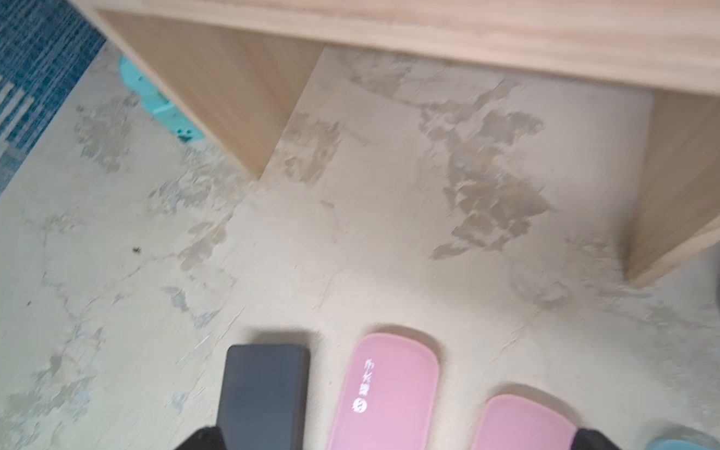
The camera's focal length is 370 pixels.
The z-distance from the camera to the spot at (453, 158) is 0.378 m.
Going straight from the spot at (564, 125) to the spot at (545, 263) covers 0.141 m.
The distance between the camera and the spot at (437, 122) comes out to 0.401 m.
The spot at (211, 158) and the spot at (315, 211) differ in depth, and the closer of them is the spot at (315, 211).
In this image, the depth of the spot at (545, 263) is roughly 0.312 m.
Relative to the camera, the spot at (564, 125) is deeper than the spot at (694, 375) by 0.111 m.
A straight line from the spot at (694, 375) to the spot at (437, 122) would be 0.309 m long.
